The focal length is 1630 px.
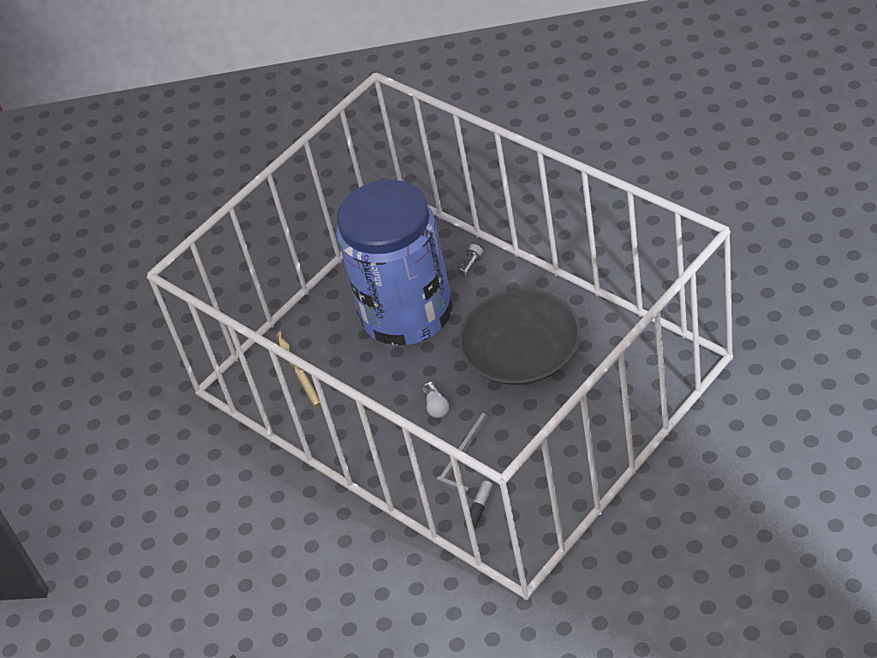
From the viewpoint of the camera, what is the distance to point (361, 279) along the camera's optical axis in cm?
141.3

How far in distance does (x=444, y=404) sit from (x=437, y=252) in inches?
5.26

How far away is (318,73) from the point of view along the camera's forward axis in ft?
5.731

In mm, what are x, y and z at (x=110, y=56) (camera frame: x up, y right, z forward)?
(515, -621, 3076)

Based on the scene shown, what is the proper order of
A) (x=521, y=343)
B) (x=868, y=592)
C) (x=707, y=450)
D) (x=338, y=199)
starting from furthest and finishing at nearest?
(x=338, y=199)
(x=521, y=343)
(x=707, y=450)
(x=868, y=592)

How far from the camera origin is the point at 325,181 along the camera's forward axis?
1.633 metres

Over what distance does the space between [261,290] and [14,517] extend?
0.294 metres

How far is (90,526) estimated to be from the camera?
1393 mm

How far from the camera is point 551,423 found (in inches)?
46.72

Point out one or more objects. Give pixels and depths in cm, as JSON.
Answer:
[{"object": "bolt", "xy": [470, 259], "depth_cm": 151.7}, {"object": "bulb", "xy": [435, 401], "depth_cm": 140.1}]

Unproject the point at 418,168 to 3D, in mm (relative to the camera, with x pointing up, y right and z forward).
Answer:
(160, -20, 1625)

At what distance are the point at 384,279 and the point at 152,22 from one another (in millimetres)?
1876

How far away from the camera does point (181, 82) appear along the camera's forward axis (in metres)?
1.771

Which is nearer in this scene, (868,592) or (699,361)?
(868,592)

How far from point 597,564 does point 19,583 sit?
17.59 inches

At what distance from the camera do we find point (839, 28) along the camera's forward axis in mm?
1667

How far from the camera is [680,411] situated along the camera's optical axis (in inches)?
53.89

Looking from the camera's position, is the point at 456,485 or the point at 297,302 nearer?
the point at 456,485
